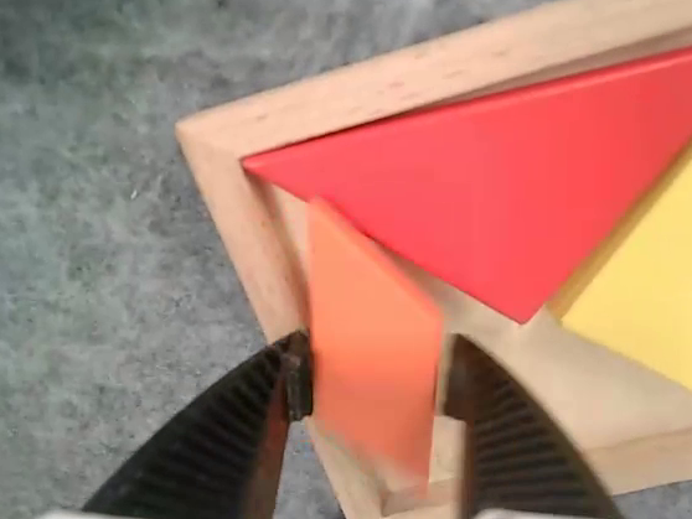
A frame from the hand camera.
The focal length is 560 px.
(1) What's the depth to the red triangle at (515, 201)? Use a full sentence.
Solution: The camera sees the red triangle at (515, 201) at a depth of 11.1 cm.
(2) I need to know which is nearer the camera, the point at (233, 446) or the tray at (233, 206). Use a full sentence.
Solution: In this photo, of the point at (233, 446) and the tray at (233, 206), the one closer to the camera is the point at (233, 446).
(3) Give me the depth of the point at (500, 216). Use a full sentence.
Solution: The point at (500, 216) appears at a camera distance of 11.2 cm.
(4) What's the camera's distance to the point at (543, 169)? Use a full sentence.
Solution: The depth of the point at (543, 169) is 10.9 cm.
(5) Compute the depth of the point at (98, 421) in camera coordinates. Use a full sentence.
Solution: The image puts the point at (98, 421) at a depth of 14.1 cm.
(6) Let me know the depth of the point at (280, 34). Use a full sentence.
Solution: In this image, the depth of the point at (280, 34) is roughly 10.5 cm.
